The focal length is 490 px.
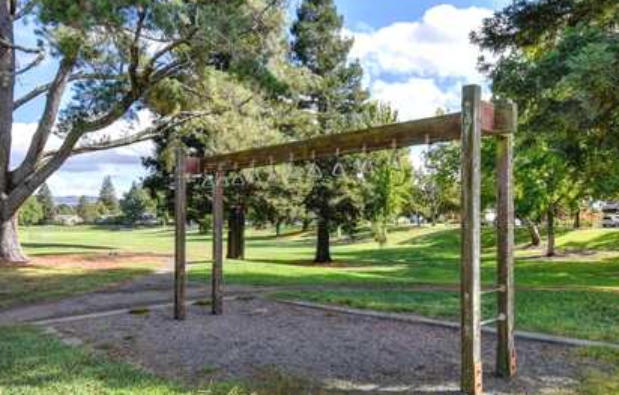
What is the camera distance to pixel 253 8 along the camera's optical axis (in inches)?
415

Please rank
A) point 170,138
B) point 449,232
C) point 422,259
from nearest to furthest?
point 170,138 → point 422,259 → point 449,232

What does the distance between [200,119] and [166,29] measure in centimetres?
588

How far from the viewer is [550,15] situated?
10.7m

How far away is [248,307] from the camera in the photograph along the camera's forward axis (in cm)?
788

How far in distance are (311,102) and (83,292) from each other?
12454mm

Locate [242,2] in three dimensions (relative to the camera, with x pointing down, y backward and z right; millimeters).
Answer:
(-3854, -9966, -1307)

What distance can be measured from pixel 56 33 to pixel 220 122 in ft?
16.8

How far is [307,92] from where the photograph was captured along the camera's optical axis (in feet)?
61.6

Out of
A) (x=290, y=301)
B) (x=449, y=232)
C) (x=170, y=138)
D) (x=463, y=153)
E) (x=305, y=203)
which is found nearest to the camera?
(x=463, y=153)

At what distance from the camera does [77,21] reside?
349 inches

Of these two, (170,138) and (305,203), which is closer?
(170,138)

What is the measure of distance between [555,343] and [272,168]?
13.3 metres

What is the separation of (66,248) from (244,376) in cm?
2557

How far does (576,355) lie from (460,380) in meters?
1.59

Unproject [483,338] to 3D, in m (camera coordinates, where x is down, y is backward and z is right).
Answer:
(1.63, -5.48, 2.00)

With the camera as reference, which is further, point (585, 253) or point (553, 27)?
point (585, 253)

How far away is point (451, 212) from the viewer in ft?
148

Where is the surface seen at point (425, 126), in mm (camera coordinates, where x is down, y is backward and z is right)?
(-630, -4381, 1049)

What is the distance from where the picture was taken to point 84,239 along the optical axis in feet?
140

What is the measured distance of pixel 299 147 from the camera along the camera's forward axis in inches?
227

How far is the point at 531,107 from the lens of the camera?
9238 mm

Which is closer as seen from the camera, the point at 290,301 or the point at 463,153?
the point at 463,153
